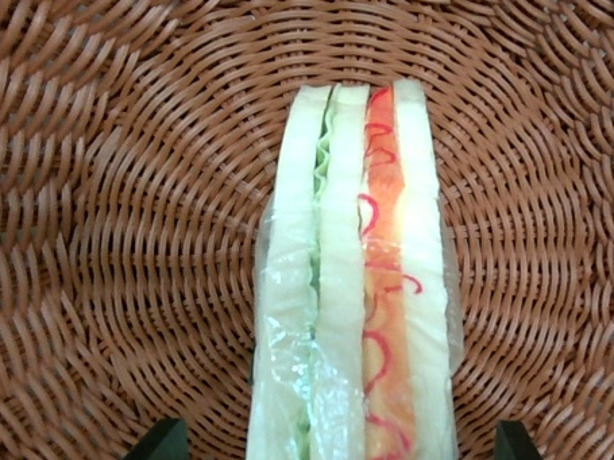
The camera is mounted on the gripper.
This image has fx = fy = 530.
remaining end effector advance to the basket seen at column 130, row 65 - 6.0 cm
the basket offset above or below gripper aim (wrist camera) - 12.0 cm up
left or right from the gripper to the basket - left
